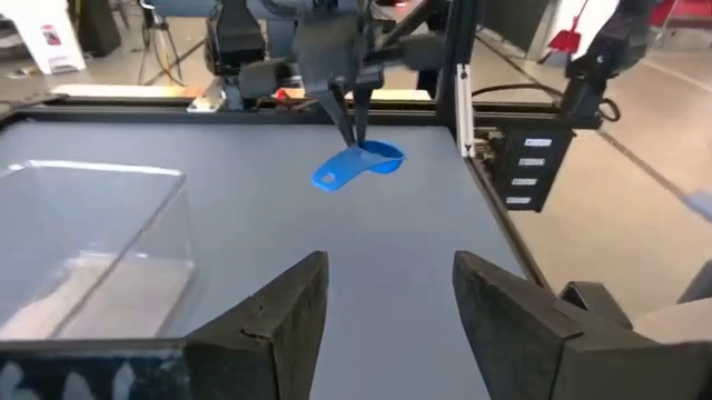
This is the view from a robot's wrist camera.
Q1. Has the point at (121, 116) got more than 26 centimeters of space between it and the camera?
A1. Yes.

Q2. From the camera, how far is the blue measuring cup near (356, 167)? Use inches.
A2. Approximately 14.4 inches.

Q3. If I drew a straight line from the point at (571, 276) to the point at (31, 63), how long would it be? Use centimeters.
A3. About 503.1 centimeters.

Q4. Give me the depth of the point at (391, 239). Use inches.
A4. It's about 15.7 inches away.

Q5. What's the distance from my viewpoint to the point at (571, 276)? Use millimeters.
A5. Roughly 1525 millimeters.

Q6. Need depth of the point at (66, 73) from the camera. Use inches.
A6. About 137.1 inches.

